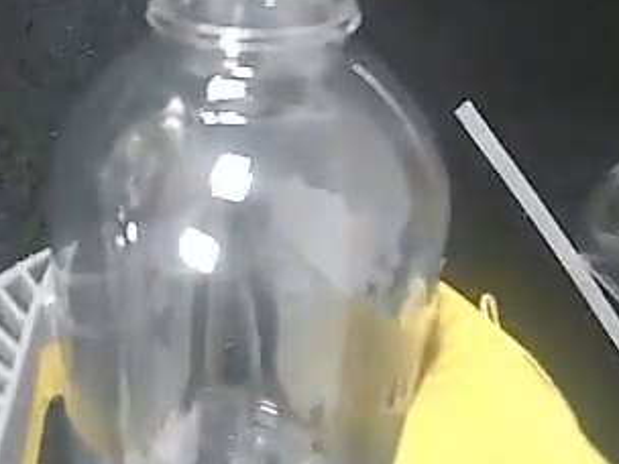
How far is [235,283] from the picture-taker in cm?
10.0

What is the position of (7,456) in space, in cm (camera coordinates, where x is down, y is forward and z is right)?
(2.3, 9.5, -3.1)

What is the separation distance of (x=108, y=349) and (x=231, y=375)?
0.015 m

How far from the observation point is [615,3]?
0.576 feet

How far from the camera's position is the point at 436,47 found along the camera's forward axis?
0.174 meters

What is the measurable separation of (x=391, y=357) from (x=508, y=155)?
8.3 cm

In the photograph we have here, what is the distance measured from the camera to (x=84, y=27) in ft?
0.541

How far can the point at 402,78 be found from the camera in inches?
6.85

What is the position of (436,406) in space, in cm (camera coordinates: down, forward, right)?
(1.9, 10.5, 1.3)

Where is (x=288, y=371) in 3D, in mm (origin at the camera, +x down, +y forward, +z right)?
(15, 103, -2)

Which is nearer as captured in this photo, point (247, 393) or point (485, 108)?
point (247, 393)

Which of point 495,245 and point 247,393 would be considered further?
point 495,245

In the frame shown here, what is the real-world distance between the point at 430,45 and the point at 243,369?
9.1cm

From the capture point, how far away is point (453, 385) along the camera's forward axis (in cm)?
10.8

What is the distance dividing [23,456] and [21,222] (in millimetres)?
80

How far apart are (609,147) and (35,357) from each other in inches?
4.68

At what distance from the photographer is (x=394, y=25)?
6.76 inches

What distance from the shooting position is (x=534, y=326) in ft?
0.619

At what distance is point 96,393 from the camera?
10.9cm

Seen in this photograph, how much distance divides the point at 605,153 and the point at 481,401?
3.58 inches
